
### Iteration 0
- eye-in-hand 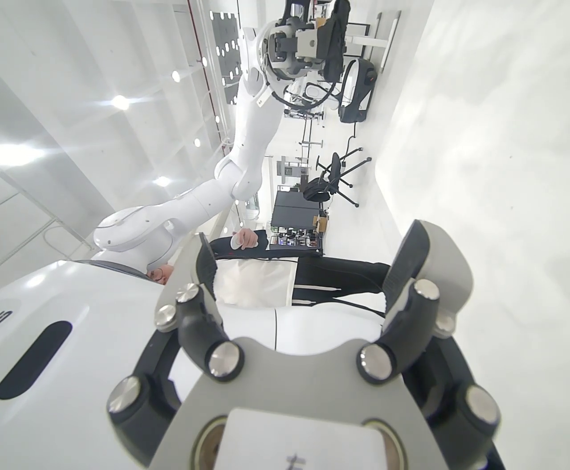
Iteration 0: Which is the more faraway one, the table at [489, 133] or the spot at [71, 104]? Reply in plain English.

The spot at [71, 104] is farther.


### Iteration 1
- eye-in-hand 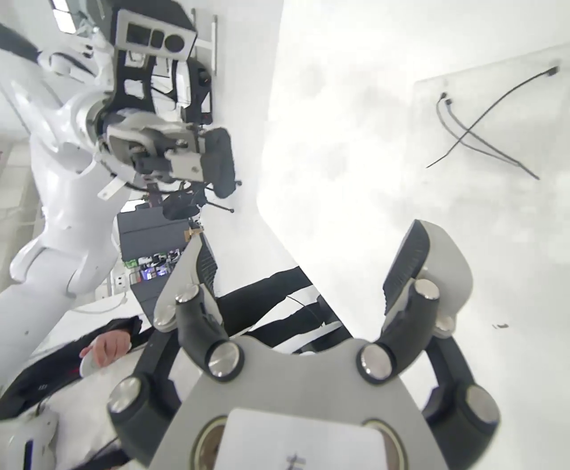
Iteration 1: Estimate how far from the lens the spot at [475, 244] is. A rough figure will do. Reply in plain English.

Depth: 19 centimeters.

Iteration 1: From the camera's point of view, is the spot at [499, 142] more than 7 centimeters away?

yes


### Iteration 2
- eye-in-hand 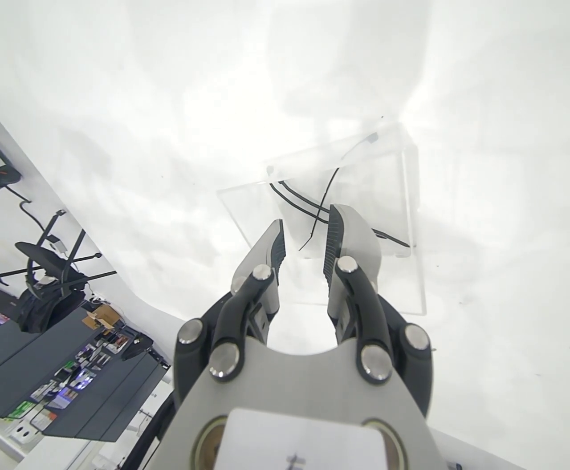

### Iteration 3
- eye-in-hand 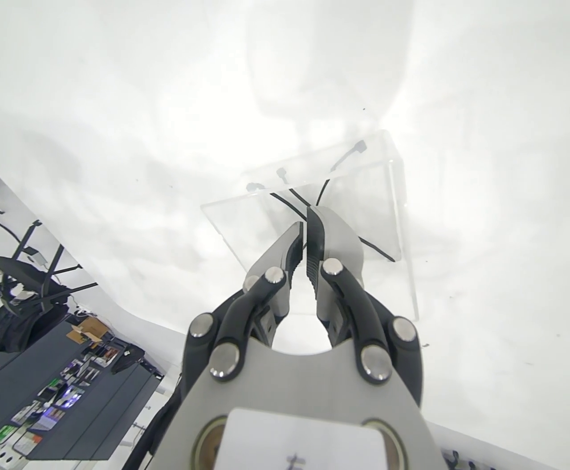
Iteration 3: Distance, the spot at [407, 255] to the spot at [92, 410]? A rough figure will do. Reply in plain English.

Best guess: 590 centimeters.

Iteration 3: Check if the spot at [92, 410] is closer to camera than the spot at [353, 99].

no

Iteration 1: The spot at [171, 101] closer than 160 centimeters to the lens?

no

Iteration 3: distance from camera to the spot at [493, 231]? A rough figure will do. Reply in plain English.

About 11 centimeters.

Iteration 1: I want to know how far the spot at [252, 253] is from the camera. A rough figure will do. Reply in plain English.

About 245 centimeters from the camera.

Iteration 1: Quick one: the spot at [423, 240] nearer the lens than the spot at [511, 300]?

yes

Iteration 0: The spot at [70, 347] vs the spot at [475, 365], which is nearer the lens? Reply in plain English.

That would be the spot at [475, 365].

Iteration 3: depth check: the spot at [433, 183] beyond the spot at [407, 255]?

no

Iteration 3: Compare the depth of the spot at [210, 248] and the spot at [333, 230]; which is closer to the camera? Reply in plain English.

Going with the spot at [333, 230].

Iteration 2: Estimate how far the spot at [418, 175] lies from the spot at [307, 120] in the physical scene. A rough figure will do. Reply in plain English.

I get 7 centimeters.

